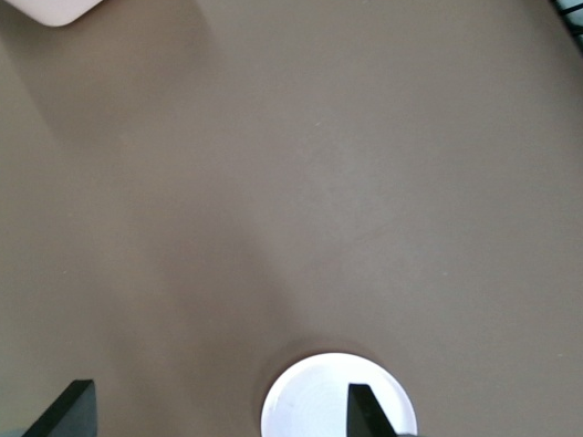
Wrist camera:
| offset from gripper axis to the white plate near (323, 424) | 4.0 in to the right / 8.5 in down. |
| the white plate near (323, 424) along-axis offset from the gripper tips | 13.6 in. |
